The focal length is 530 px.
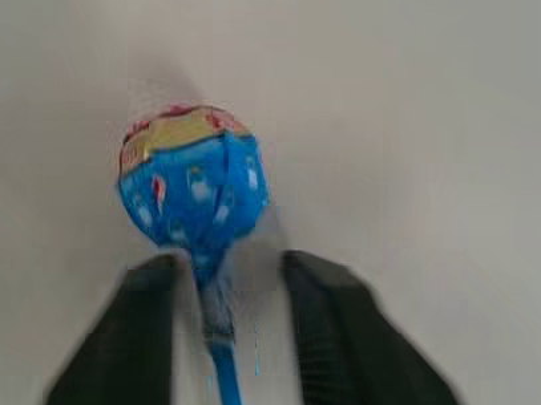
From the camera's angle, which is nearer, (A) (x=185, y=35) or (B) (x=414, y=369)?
(B) (x=414, y=369)

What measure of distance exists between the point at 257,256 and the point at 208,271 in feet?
0.056

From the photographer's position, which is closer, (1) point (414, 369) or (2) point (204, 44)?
(1) point (414, 369)

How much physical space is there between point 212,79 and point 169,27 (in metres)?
0.014

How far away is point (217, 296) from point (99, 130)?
4.3cm

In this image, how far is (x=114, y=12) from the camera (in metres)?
0.110

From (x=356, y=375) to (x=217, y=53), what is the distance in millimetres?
75

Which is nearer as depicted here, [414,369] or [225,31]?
[414,369]

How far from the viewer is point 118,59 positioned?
4.33 inches

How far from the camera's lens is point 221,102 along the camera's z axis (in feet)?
0.371

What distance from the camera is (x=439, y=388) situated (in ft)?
0.224

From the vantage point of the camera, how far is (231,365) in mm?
98

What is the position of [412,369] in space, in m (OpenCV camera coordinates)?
(0.018, 0.022, 0.069)

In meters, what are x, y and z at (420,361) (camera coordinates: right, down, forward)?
(0.019, 0.021, 0.070)

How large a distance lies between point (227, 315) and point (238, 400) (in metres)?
0.018

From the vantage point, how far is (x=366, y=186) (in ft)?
0.384

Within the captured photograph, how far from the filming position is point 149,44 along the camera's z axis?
0.365 ft

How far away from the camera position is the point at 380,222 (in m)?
0.116

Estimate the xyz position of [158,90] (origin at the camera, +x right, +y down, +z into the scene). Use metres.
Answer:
(-0.024, -0.024, 0.111)

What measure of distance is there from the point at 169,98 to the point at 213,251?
0.037 meters

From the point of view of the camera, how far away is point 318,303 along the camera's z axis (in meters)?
0.079
